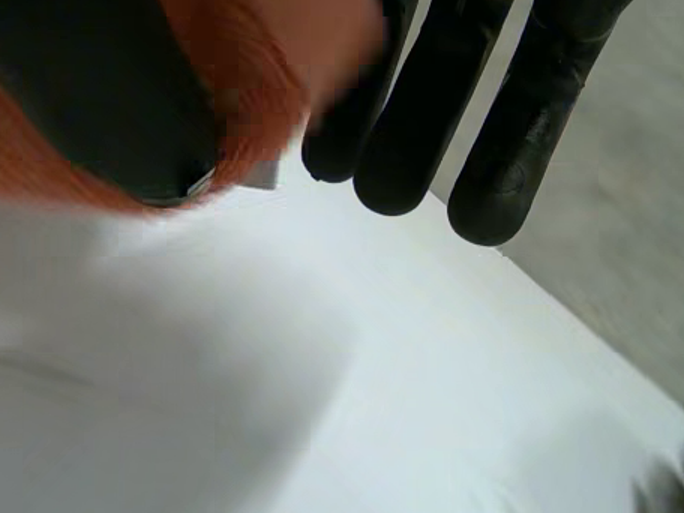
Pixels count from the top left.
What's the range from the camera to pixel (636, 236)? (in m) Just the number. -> 0.589
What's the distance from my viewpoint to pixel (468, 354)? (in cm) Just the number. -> 36.6
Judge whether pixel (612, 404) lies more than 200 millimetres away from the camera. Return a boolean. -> true
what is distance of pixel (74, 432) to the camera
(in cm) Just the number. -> 15.7
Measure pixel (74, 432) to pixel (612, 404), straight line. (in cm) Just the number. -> 43.4
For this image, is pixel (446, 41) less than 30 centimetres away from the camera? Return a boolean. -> true
